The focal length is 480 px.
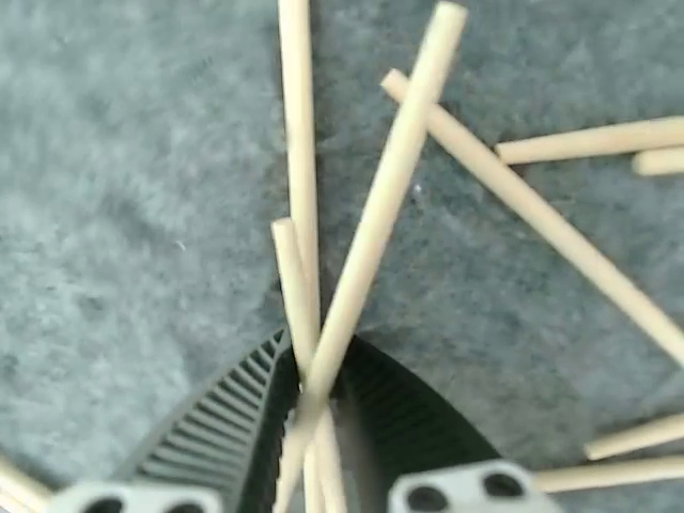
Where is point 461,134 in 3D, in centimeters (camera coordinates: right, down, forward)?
(2.6, -2.6, 10.2)

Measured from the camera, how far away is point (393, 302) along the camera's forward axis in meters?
0.119

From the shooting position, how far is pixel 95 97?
100mm

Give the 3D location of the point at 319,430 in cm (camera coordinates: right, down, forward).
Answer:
(-0.5, 4.2, 11.9)

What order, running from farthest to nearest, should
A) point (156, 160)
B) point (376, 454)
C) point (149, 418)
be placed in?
point (149, 418)
point (156, 160)
point (376, 454)

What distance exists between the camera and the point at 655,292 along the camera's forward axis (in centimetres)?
12.1

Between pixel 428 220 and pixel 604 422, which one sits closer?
pixel 428 220

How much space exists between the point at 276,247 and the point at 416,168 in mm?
37

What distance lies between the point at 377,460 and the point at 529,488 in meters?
0.024

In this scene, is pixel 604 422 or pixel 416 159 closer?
pixel 416 159

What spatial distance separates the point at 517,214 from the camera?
112 mm

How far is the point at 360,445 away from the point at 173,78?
0.082 metres

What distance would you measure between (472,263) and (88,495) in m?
0.089

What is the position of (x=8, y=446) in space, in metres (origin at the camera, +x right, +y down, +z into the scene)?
(-0.089, 0.051, 0.129)

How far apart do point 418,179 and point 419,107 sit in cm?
1.6

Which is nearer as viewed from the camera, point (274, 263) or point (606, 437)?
point (274, 263)

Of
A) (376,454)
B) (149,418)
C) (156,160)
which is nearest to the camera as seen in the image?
(376,454)

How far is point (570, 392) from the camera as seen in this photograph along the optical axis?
0.427 feet

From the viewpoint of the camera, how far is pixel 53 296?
115 mm

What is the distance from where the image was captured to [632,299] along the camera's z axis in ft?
0.383

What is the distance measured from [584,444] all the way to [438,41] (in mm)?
115

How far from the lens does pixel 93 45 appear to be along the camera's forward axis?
0.097m

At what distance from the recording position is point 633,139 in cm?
10.4
